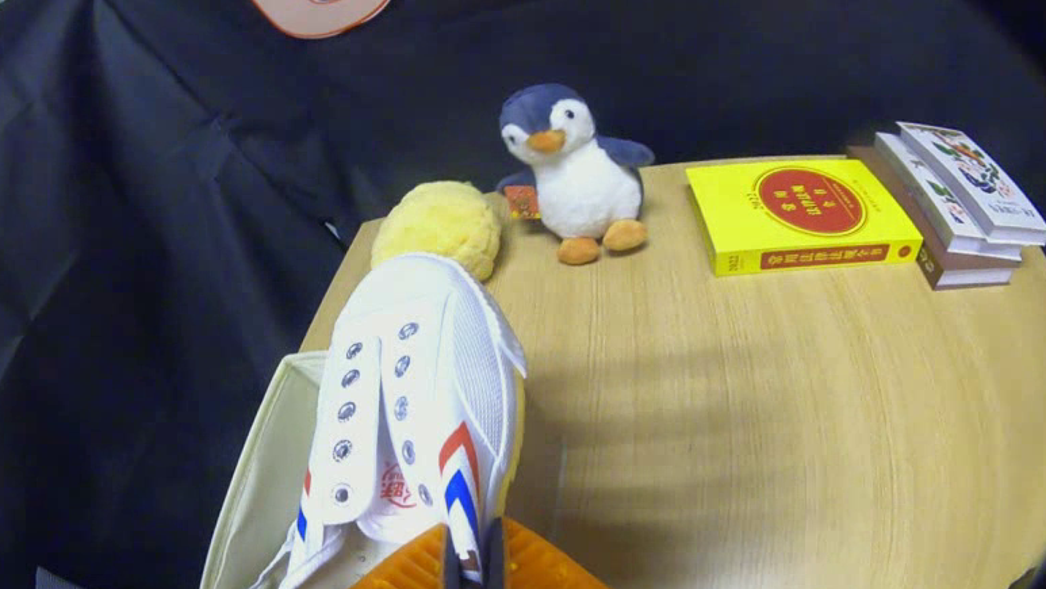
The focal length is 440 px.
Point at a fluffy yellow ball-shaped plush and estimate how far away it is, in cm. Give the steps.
Pixel: (437, 228)
Edge pixels: (382, 221), (502, 234)
Apparent size = √((502 − 382)² + (234 − 221)²) = 121 px
Physical size ≈ 14.2 cm
Distance from the camera = focal length × physical size / apparent size = 440 × 14.2 / 121 = 51.6 cm
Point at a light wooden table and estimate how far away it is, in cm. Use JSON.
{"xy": [782, 432], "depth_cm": 29.7}
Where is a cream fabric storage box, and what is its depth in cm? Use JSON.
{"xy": [256, 503], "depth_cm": 29.2}
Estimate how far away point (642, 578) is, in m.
0.277
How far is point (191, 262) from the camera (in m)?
0.808
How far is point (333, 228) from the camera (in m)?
0.989
